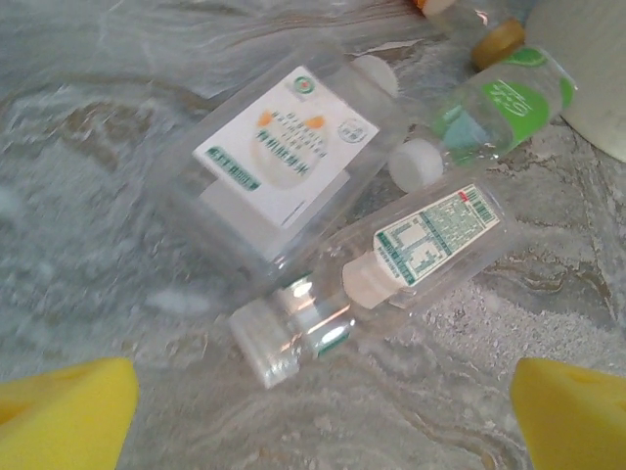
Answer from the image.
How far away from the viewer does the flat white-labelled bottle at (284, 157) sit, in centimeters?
20.0 cm
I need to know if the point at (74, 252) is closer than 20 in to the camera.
Yes
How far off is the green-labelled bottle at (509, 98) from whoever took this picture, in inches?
9.6 in
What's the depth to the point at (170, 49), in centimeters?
26.9 cm
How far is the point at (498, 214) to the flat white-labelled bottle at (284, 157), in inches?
4.8 in
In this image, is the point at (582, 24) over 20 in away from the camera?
No
